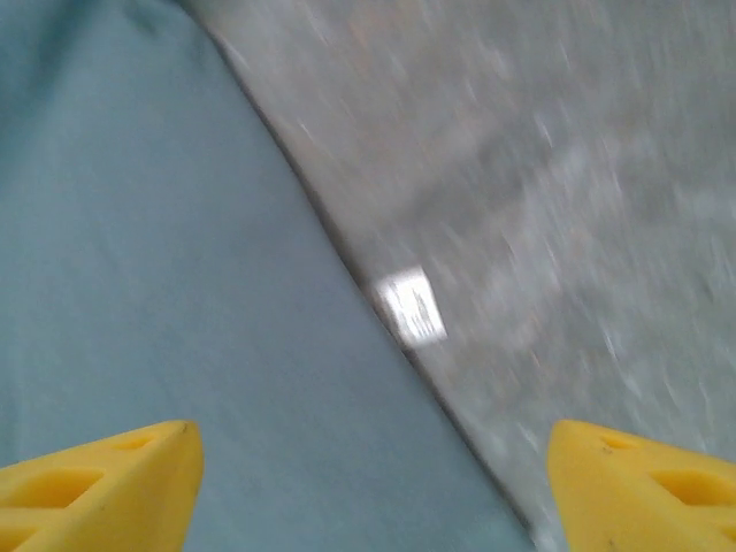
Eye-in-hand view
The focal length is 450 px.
width of the small white cloth tag located at x=411, y=308 (inches) = 1.0
real length of the small white cloth tag located at x=411, y=308 (inches) = 1.5
